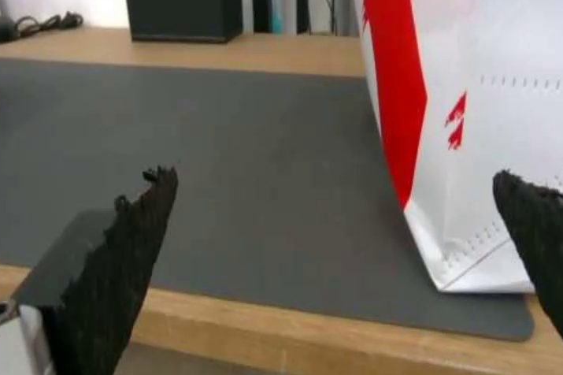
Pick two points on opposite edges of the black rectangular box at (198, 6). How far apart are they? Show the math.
Actual size ≈ 22.2 cm
Edge pixels: (127, 6), (241, 6)
Apparent size = 241 - 127 = 114 px
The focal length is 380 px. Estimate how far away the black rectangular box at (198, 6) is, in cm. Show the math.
Depth = focal length · actual size / apparent size = 380 · 22.2 / 114 = 74.0 cm
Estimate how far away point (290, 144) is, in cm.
39.5
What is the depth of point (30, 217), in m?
0.302
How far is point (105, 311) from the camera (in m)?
0.084
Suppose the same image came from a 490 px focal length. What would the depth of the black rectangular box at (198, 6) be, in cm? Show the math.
Depth = focal length · actual size / apparent size = 490 · 22.2 / 114 = 95.4 cm
